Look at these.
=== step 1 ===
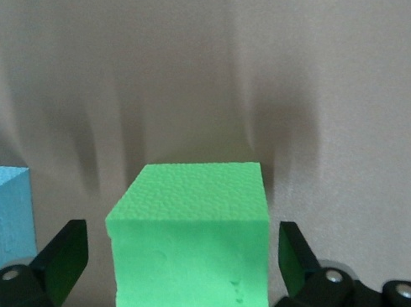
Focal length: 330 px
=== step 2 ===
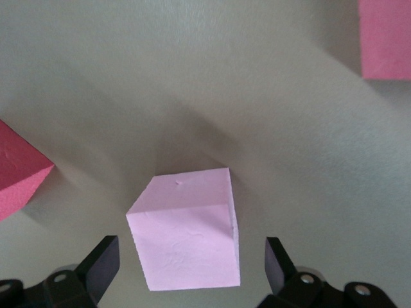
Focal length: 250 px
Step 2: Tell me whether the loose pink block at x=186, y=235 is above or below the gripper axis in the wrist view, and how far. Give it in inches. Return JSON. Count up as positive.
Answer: {"up_in": 0.6}
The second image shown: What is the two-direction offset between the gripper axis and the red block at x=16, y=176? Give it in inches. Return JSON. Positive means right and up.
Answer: {"right_in": -5.1, "up_in": 1.8}
